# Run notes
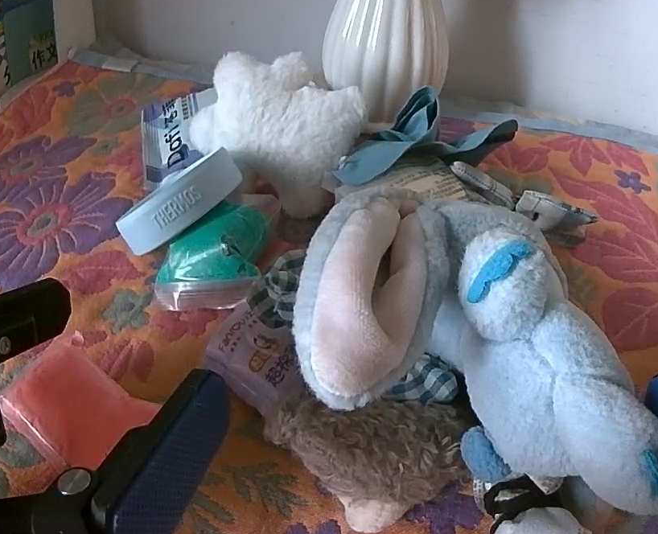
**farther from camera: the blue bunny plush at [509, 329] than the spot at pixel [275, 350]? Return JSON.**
{"estimate": false}

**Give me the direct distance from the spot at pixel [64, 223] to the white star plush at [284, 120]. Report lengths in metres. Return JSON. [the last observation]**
{"estimate_m": 0.148}

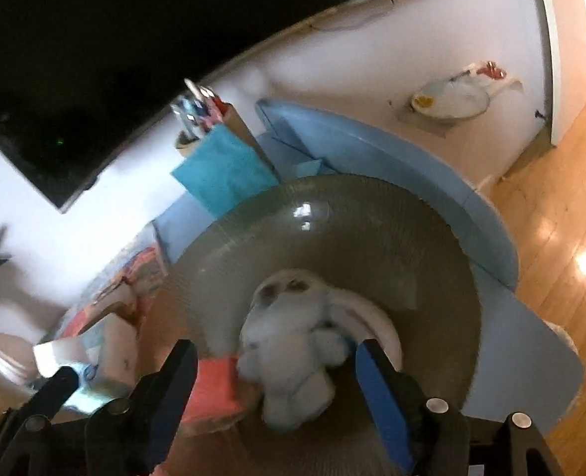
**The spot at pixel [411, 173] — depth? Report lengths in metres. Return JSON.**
{"estimate_m": 0.256}

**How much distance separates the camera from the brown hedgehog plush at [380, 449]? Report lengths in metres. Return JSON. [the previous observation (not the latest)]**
{"estimate_m": 0.130}

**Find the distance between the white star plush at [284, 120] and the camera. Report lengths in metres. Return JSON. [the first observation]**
{"estimate_m": 0.248}

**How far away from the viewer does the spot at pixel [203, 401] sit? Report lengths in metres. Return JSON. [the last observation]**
{"estimate_m": 0.224}

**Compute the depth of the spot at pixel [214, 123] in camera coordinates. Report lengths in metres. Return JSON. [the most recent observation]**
{"estimate_m": 0.361}

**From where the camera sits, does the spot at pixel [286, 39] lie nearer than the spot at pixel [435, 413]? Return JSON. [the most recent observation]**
{"estimate": false}

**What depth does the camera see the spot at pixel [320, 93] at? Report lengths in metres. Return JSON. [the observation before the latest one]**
{"estimate_m": 0.253}

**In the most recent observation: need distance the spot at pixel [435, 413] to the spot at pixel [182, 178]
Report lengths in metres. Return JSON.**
{"estimate_m": 0.371}

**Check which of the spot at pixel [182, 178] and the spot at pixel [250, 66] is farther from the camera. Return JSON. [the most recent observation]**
{"estimate": "spot at pixel [250, 66]"}

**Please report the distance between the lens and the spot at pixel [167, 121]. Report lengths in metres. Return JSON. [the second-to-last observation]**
{"estimate_m": 0.306}

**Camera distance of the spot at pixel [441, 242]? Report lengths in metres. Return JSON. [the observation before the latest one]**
{"estimate_m": 0.117}

